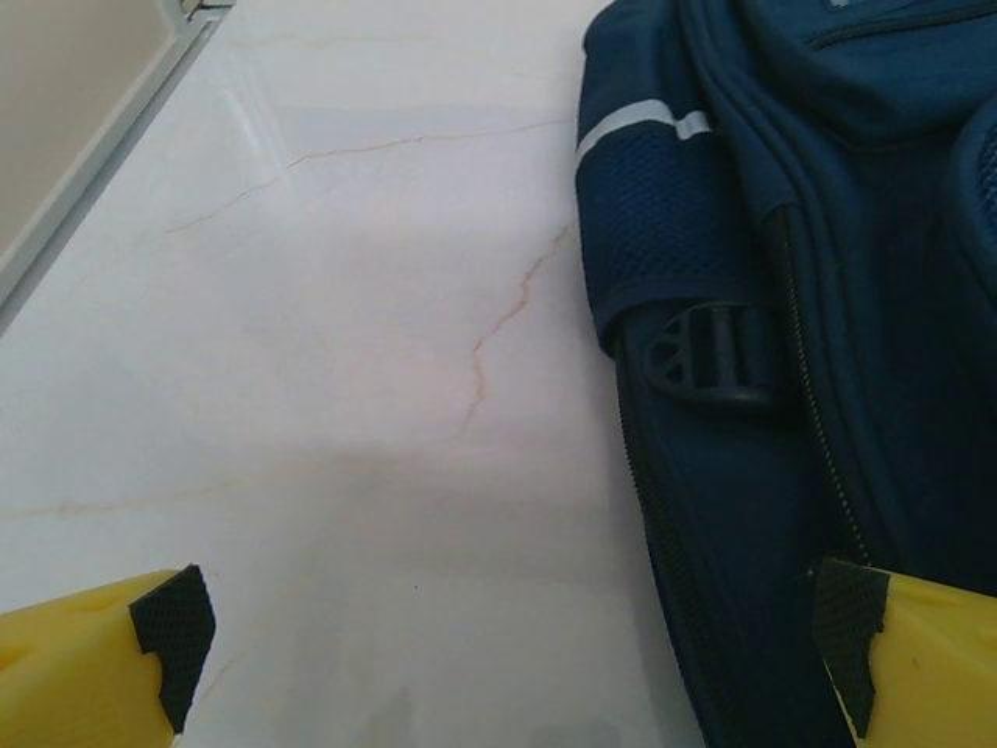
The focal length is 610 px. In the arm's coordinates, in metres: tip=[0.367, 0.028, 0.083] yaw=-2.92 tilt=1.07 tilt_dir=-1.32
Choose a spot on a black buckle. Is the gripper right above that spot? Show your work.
Black buckle: at (709, 351)
Spot straight below the gripper: (524, 678)
Offset right in the image ≈ 0.051 m
Offset up in the image ≈ 0.071 m
Image right, in the arm's axes = (cos(yaw), sin(yaw)) = (cos(-2.92), sin(-2.92)) = (-0.976, -0.220)
Image up, in the arm's axes = (-sin(yaw), cos(yaw)) = (0.220, -0.976)
Move = offset right * image right + offset up * image up = 0.051 * (-0.976, -0.220) + 0.071 * (0.220, -0.976) = (-0.034, -0.081) m
Goal = tip + move = (0.367, 0.028) + (-0.034, -0.081) = (0.333, -0.053) m
Distance to move = sqrt((-0.034)^2 + (-0.081)^2) = 0.088 m
Lined up (within 0.02 m)? 0.088 >= 0.02, so no
